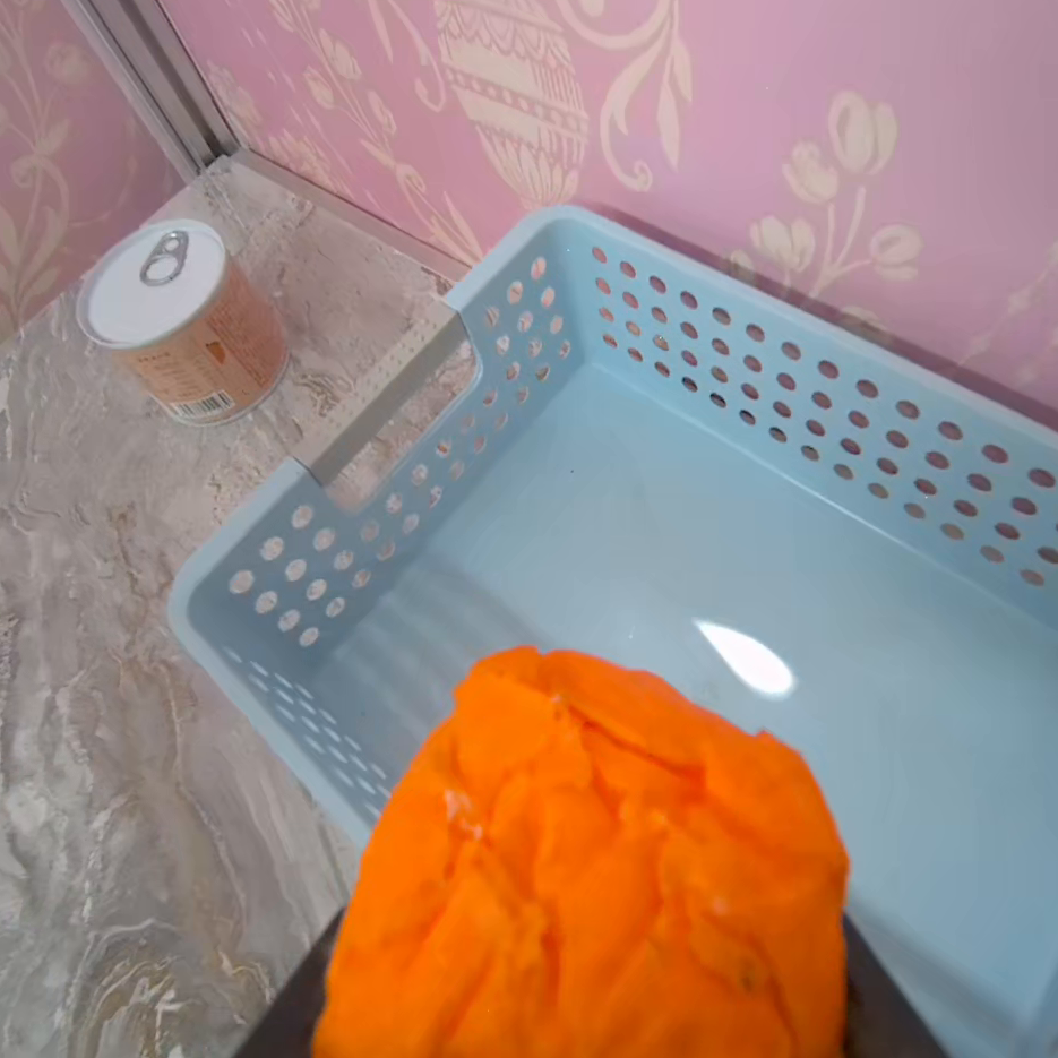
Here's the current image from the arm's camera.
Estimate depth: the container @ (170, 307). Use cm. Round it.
37 cm
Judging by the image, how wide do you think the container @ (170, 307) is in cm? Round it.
7 cm
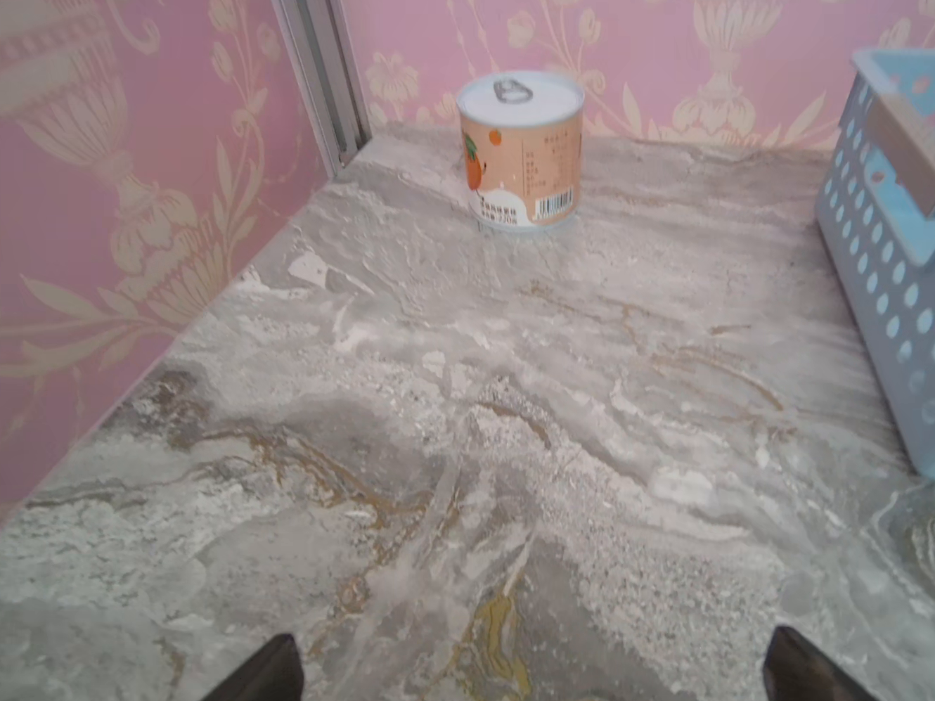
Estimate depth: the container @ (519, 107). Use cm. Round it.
27 cm
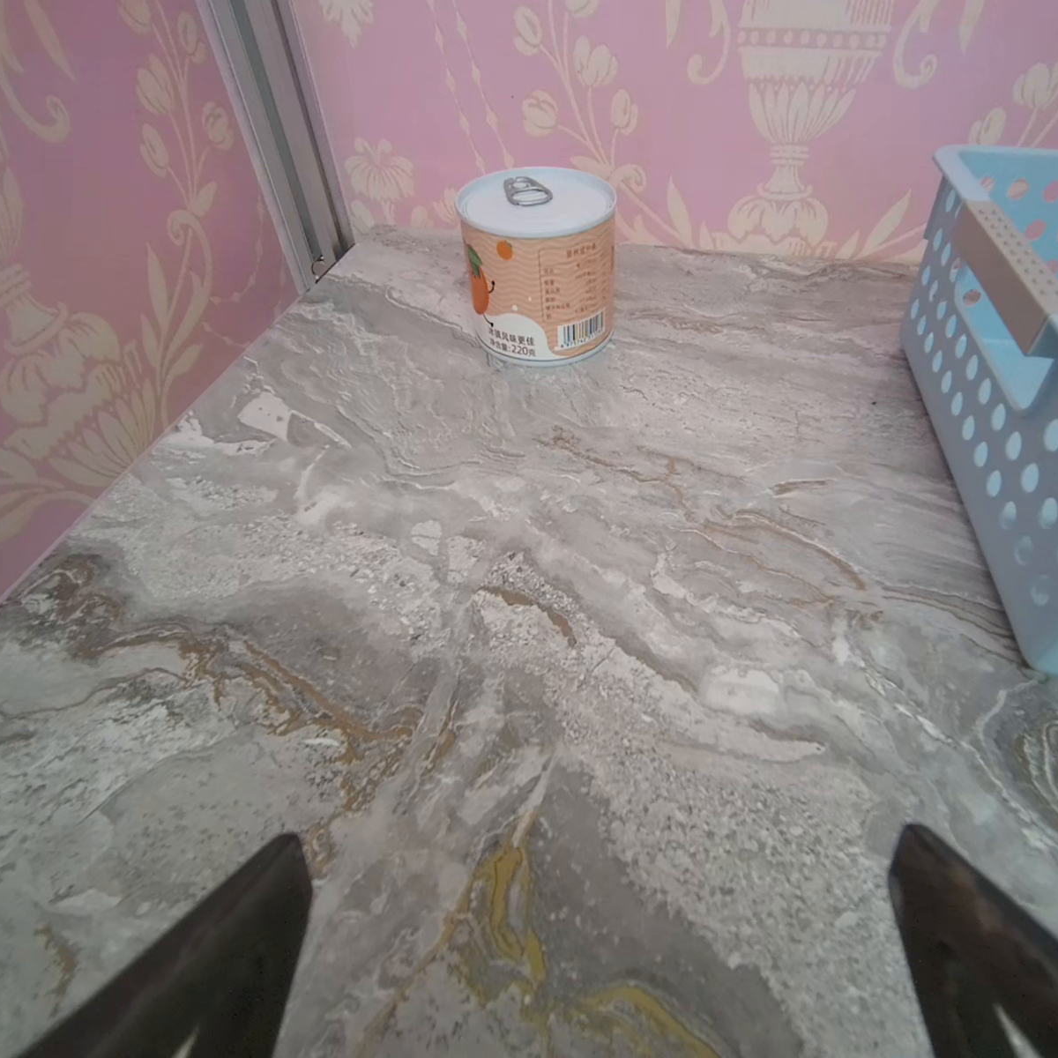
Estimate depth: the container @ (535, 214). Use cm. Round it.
27 cm
